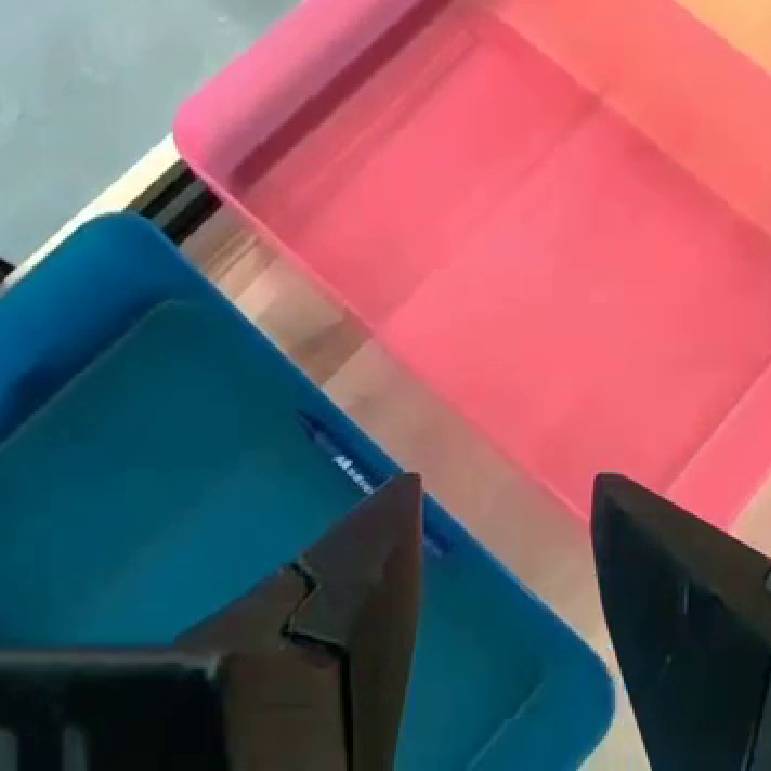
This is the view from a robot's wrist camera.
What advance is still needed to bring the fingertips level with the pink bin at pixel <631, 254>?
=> 237 mm
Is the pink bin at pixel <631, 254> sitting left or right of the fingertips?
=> Right
